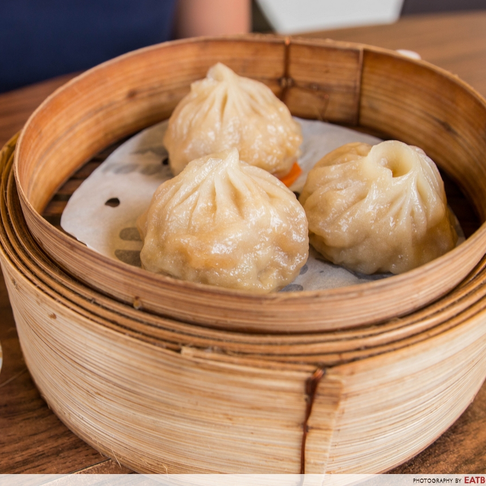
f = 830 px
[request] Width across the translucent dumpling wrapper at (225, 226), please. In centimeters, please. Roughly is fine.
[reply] 5 cm.
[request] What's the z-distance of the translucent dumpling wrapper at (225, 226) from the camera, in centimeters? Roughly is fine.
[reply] 25 cm.
